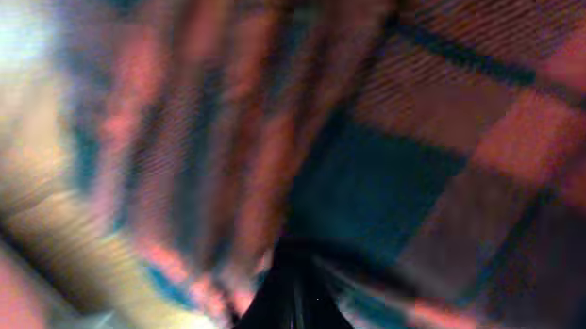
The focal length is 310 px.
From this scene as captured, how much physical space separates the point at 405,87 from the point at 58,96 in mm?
133

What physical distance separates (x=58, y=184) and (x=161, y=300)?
3.33 inches

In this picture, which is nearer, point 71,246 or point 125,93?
point 125,93

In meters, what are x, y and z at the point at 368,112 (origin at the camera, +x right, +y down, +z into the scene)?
(0.020, -0.014, 0.083)

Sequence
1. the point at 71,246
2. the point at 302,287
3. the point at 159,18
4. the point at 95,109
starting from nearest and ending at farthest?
1. the point at 302,287
2. the point at 159,18
3. the point at 95,109
4. the point at 71,246

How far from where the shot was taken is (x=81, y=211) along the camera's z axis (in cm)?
15.7

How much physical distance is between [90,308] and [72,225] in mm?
77

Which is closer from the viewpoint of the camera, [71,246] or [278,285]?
[278,285]

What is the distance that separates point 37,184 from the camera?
0.158 metres

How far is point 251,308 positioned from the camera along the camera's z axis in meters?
0.061

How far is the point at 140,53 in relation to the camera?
0.335 ft

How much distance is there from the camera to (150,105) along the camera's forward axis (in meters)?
0.109

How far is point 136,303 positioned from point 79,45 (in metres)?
0.151

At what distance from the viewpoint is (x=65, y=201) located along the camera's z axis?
157 millimetres

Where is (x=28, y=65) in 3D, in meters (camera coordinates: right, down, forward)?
(-0.106, -0.040, 0.121)

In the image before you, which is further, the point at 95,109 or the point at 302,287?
the point at 95,109

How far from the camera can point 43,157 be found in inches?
5.74

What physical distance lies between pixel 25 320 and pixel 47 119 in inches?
5.47

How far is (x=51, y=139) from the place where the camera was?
138 millimetres

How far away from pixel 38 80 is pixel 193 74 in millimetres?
76

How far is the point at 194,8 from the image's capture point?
8.9 centimetres

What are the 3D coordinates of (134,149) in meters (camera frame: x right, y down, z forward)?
(-0.063, -0.006, 0.120)

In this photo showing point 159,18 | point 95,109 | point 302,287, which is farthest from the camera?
point 95,109
